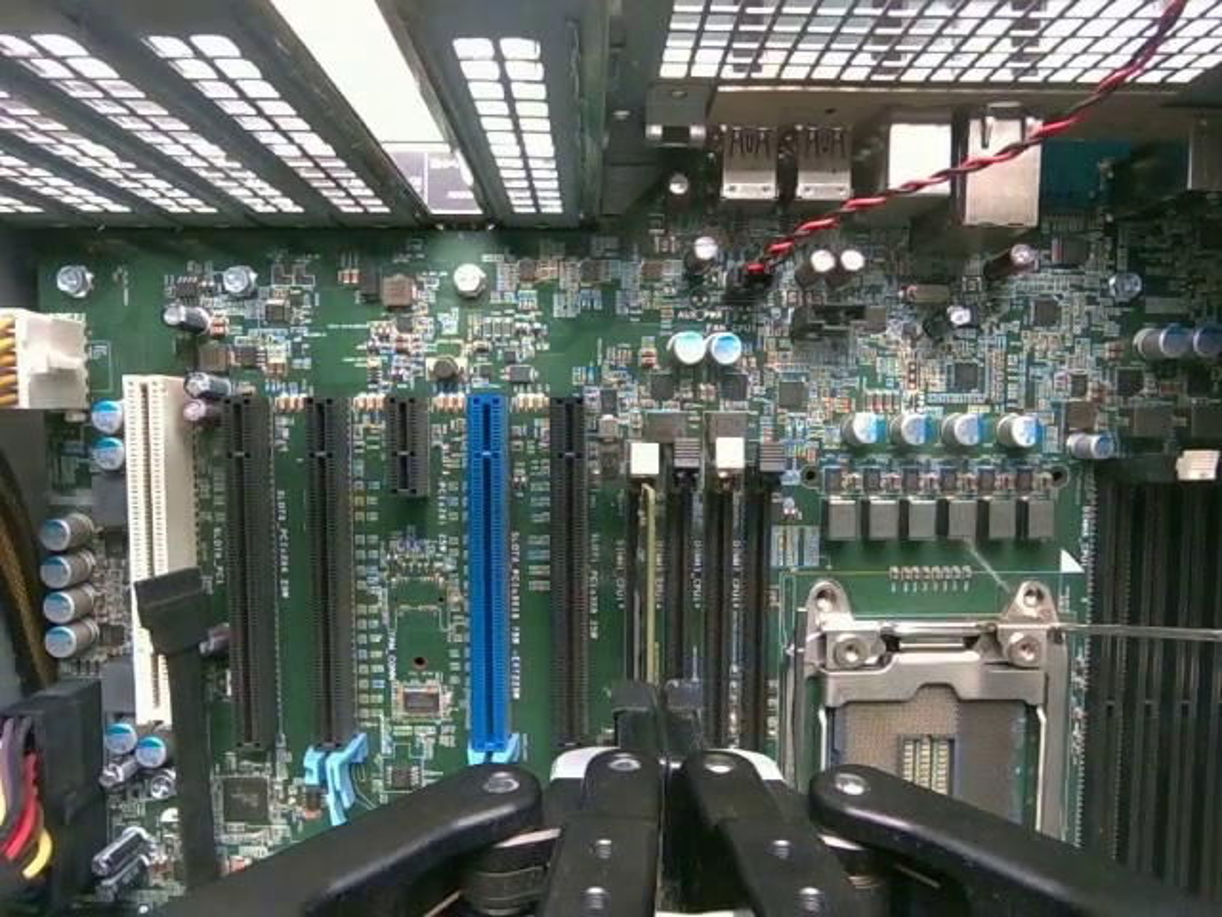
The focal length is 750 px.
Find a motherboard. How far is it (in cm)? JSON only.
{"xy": [478, 478], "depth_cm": 18.8}
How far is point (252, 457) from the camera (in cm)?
18.7
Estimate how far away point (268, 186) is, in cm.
16.0
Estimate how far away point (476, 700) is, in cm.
19.1
